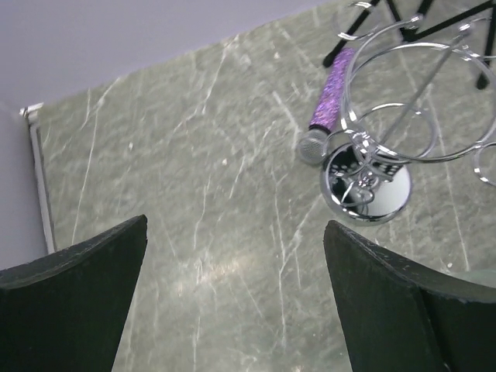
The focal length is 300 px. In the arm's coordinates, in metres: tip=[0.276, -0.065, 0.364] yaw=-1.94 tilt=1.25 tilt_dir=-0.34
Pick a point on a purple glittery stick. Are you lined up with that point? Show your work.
Purple glittery stick: at (324, 119)
Spot straight below the gripper: (260, 280)
Gap right in the image ≈ 0.109 m
Gap up in the image ≈ 0.258 m
Image right, in the arm's axes = (cos(yaw), sin(yaw)) = (cos(-1.94), sin(-1.94)) = (-0.361, -0.933)
Image up, in the arm's axes = (-sin(yaw), cos(yaw)) = (0.933, -0.361)
Move = gap right · image right + gap up · image up = 0.109 · (-0.361, -0.933) + 0.258 · (0.933, -0.361) = (0.201, -0.195) m
Goal = tip + move = (0.276, -0.065) + (0.201, -0.195) = (0.477, -0.260) m
Length of the move = √(0.201² + (-0.195)²) = 0.280 m
Lined up (within 0.02 m)? 0.280 ≥ 0.02, so no
